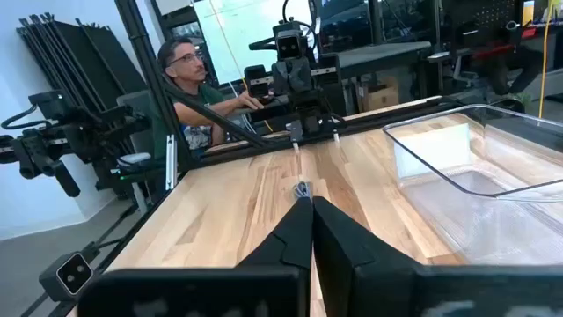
Say whether the point at [171, 200] sits closer to the lens than the point at [185, 220] does. Answer: no
Tell me how far it is between the point at [62, 225] and the point at [171, 200]. Answer: 103.2in
Please compare the point at [413, 35] and the point at [10, 242] and say which is nearer to the camera. Answer: the point at [10, 242]
How far does the point at [366, 215] lie from the point of view of this shot? Answer: 16.1in
Am I right that the point at [516, 241] is closer to the camera than the point at [62, 225], or not? Answer: yes
Q: distance between the point at [366, 215] and the point at [10, 242]? Answer: 131.7in
